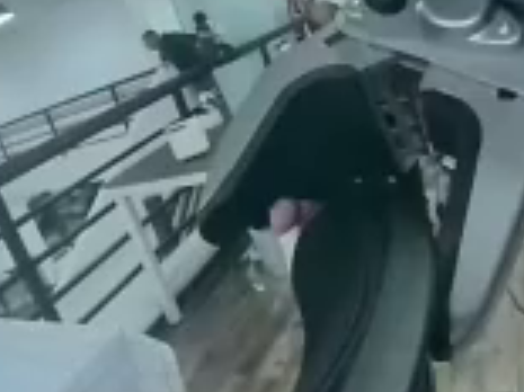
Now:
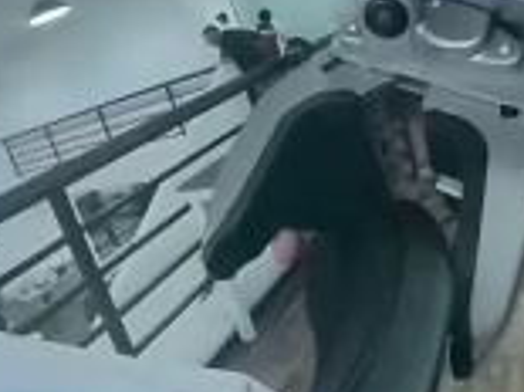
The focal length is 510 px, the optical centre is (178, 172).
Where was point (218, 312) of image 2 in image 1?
[146, 296]
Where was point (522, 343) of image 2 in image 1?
hidden
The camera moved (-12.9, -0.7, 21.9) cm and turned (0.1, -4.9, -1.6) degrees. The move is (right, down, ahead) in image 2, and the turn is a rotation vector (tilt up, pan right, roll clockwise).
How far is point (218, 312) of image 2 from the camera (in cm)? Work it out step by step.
Same point in image 1: (146, 296)
Lens distortion: small
With the camera's turn undone = (146, 296) rotated by (-0.1, 4.9, 1.6) degrees = (186, 296)
Parallax in x = 186 − 218 = -32 px
Pixels from centre = 186 − 178 = 8 px
Depth = (focal length × move right − pixels from centre × move ahead) ÷ parallax = (510 × (-12.9) − 8 × 21.9) ÷ (-32) = (-6579 − 175.2) ÷ (-32) = -6754.2 ÷ (-32) = 211.1 cm
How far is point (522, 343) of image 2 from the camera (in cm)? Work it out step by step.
Same point in image 1: hidden, so can't triangulate
Estimated depth ≈ 144.0 cm
